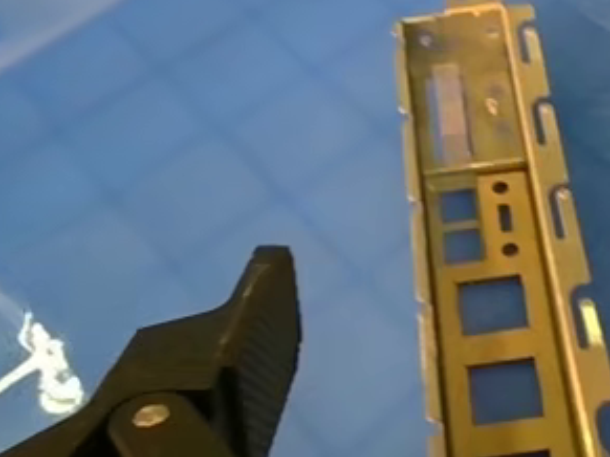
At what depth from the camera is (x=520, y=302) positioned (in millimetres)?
207

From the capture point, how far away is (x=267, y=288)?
149mm

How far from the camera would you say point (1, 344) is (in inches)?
9.56

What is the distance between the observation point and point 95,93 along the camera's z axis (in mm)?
287

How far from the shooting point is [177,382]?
125 millimetres

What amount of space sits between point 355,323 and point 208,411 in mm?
100

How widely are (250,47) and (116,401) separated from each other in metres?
0.18

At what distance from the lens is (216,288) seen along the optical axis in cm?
23.7

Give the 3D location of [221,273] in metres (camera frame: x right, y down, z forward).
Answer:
(-0.020, 0.011, 0.240)

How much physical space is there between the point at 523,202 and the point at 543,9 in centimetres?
7.8

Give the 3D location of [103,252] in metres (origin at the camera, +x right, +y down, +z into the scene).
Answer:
(-0.050, 0.006, 0.252)

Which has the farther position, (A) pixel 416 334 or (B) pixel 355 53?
(B) pixel 355 53

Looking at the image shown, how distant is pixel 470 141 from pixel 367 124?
0.117 ft

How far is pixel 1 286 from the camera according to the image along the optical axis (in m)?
0.25

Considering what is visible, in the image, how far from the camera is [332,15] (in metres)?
0.28

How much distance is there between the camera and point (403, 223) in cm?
23.4

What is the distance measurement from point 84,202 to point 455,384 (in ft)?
0.39

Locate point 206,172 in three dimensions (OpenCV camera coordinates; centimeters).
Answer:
(-2.5, -1.5, 25.9)

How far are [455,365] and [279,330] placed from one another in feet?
0.21
